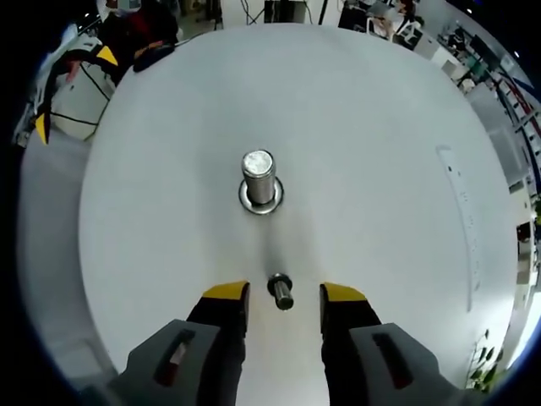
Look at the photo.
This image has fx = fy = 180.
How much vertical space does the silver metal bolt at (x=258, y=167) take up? 66mm
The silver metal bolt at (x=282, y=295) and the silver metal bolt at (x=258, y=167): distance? 85mm
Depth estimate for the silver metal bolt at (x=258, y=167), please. 93mm
